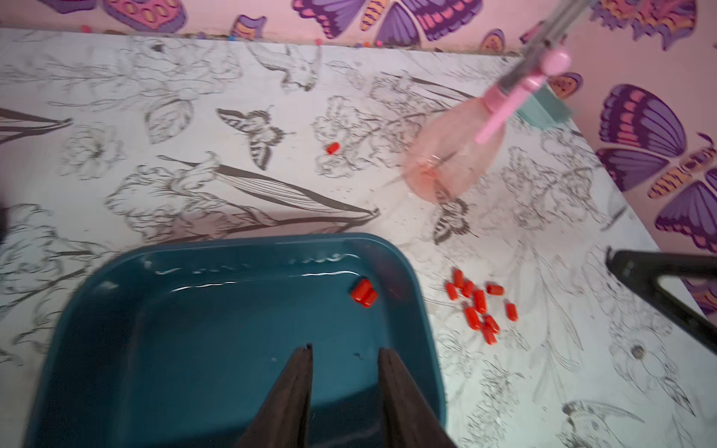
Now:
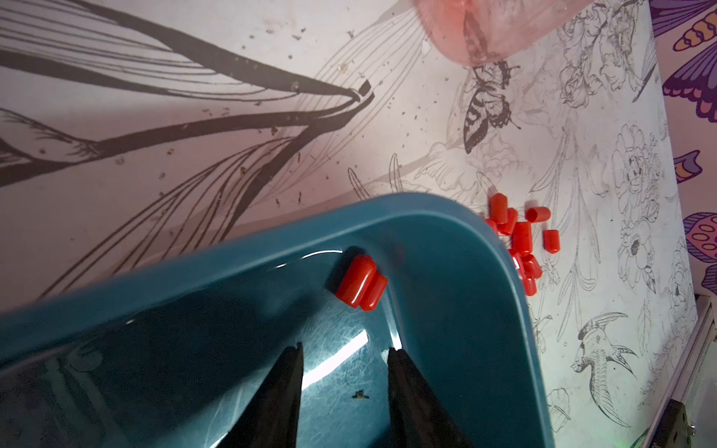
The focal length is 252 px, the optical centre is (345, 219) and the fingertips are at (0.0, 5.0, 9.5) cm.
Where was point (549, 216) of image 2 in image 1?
[504, 293]
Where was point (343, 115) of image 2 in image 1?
[364, 220]
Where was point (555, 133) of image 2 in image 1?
[511, 243]
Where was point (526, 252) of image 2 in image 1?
[482, 310]
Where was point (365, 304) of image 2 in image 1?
[364, 302]
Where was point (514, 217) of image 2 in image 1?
[470, 286]
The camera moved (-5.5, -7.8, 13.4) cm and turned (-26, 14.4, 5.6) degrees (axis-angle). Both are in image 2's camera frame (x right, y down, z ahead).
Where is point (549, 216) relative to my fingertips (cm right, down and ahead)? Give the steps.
In image 1: (504, 293)
Lens distortion: small
Corrected for the turn = (504, 293) rotated by (26, -14.4, -5.6) degrees = (424, 163)
Parallax in x = 424 - 549 = -125 px
Pixels from centre = 424 - 345 = 79 px
Depth = (focal length * move right - pixels from centre * move ahead) / parallax = (252 * (-5.5) - 79 * 13.4) / (-125) = (-1386 - 1058.6) / (-125) = -2444.6 / (-125) = 19.6 cm
Right of the camera = (x - centre x) * depth / focal length = (549 - 345) * 19.6 / 252 = 15.9 cm
Down from the camera = (y - centre y) * depth / focal length = (216 - 219) * 19.6 / 252 = -0.2 cm
Offset = (right, down, depth) - fingertips = (15.9, -0.2, 19.6) - (0.0, 5.0, 9.5) = (15.9, -5.2, 10.1) cm
Between the fingers? no
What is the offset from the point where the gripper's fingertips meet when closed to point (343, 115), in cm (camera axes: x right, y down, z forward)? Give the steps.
In image 1: (364, 220)
Lens distortion: small
Corrected for the turn = (364, 220) rotated by (26, -14.4, -5.6) degrees = (291, 97)
Parallax in x = 291 - 343 = -52 px
Pixels from centre = 291 - 345 = -54 px
Depth = (focal length * move right - pixels from centre * move ahead) / parallax = (252 * (-5.5) - (-54) * 13.4) / (-52) = (-1386 - (-723.6)) / (-52) = -662.4 / (-52) = 12.7 cm
Right of the camera ≈ -0.1 cm
Down from the camera ≈ -5.0 cm
Offset = (right, down, depth) - fingertips = (-0.1, -5.0, 12.7) - (0.0, 5.0, 9.5) = (-0.1, -10.0, 3.2) cm
Between the fingers? no
